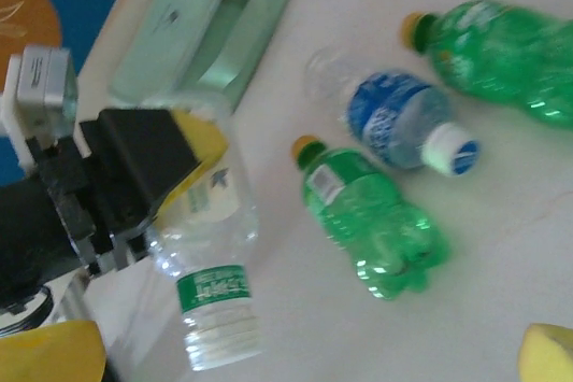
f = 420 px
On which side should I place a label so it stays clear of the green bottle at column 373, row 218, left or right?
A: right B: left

B

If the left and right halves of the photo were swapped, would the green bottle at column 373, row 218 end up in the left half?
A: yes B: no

A

